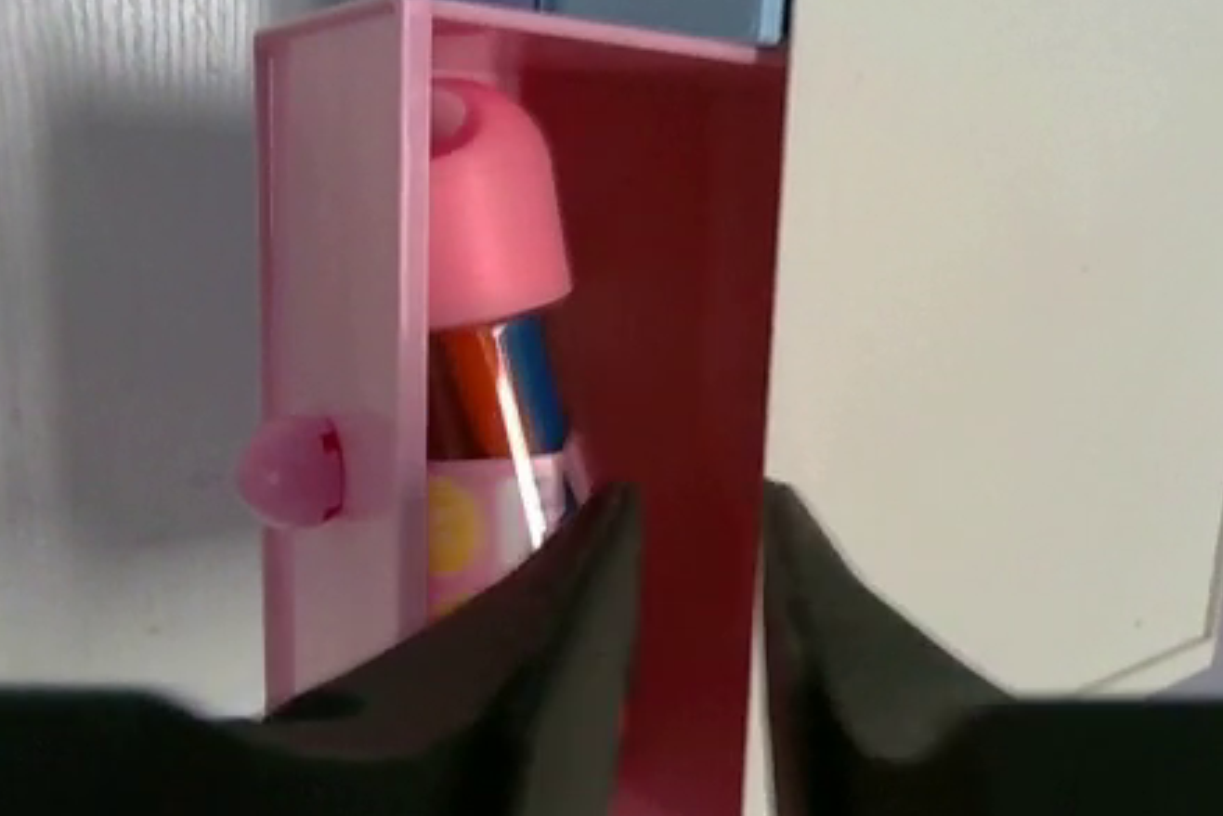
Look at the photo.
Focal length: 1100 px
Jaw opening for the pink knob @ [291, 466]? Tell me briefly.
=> 17 millimetres or so.
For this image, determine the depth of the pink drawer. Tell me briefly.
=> About 215 millimetres.
